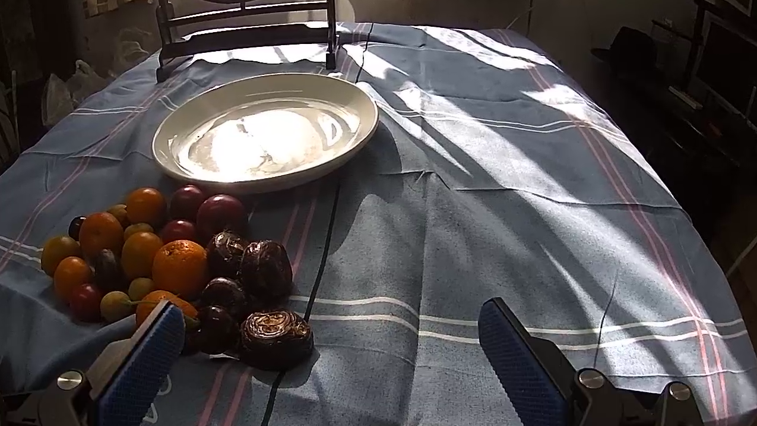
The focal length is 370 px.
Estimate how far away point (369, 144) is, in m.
0.390
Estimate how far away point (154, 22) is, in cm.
131.1
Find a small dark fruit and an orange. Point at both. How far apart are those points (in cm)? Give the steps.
Small dark fruit: pixel (266, 268), depth ≈ 22.9 cm
Orange: pixel (180, 271), depth ≈ 23.4 cm
Difference across the image ≈ 6.3 cm
Depth difference = 23.4 − 22.9 = 0.5 cm
Straight-line distance = √(difference across the image² + depth difference²) = √(6.3² + 0.5²) = 6.3 cm
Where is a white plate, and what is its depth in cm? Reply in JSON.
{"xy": [272, 131], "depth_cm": 42.5}
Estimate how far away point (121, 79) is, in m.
0.648
